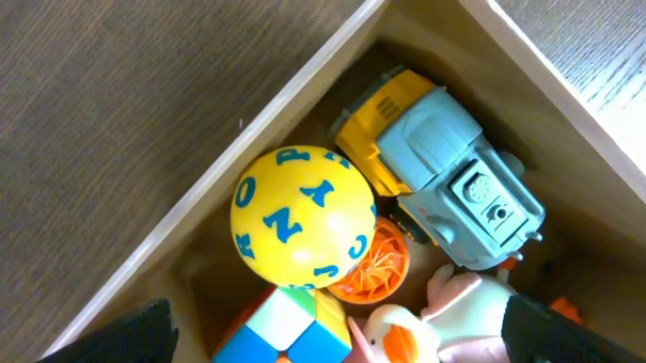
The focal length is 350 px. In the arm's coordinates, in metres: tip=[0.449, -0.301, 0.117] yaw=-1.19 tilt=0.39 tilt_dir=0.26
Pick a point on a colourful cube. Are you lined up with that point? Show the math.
Colourful cube: at (295, 319)
Where the gripper would land: (334, 268)
Error right in the image ≈ -0.018 m
Error up in the image ≈ -0.032 m
Image right, in the arm's axes = (cos(yaw), sin(yaw)) = (cos(-1.19), sin(-1.19)) = (0.372, -0.928)
Image up, in the arm's axes = (-sin(yaw), cos(yaw)) = (0.928, 0.372)
Move = error right * image right + error up * image up = -0.018 * (0.372, -0.928) + (-0.032) * (0.928, 0.372) = (-0.036, 0.005) m
Goal = tip + move = (0.449, -0.301) + (-0.036, 0.005) = (0.413, -0.296) m
Length of the move = sqrt((-0.036)^2 + 0.005^2) = 0.036 m
Lined up (within 0.02 m)? 0.036 >= 0.02, so no
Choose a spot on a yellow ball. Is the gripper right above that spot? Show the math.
Yellow ball: at (302, 209)
Where the gripper would land: (334, 268)
Error right in the image ≈ -0.012 m
Error up in the image ≈ 0.025 m
Image right, in the arm's axes = (cos(yaw), sin(yaw)) = (cos(-1.19), sin(-1.19)) = (0.372, -0.928)
Image up, in the arm's axes = (-sin(yaw), cos(yaw)) = (0.928, 0.372)
Move = error right * image right + error up * image up = -0.012 * (0.372, -0.928) + 0.025 * (0.928, 0.372) = (0.019, 0.020) m
Goal = tip + move = (0.449, -0.301) + (0.019, 0.020) = (0.468, -0.281) m
Length of the move = sqrt(0.019^2 + 0.020^2) = 0.028 m
Lined up (within 0.02 m)? 0.028 >= 0.02, so no
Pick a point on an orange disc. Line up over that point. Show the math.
Orange disc: at (374, 281)
Where the gripper would land: (334, 268)
Error right in the image ≈ 0.024 m
Error up in the image ≈ -0.021 m
Image right, in the arm's axes = (cos(yaw), sin(yaw)) = (cos(-1.19), sin(-1.19)) = (0.372, -0.928)
Image up, in the arm's axes = (-sin(yaw), cos(yaw)) = (0.928, 0.372)
Move = error right * image right + error up * image up = 0.024 * (0.372, -0.928) + (-0.021) * (0.928, 0.372) = (-0.011, -0.030) m
Goal = tip + move = (0.449, -0.301) + (-0.011, -0.030) = (0.438, -0.331) m
Length of the move = sqrt((-0.011)^2 + (-0.030)^2) = 0.032 m
Already lined up (within 0.02 m)? 0.032 >= 0.02, so no
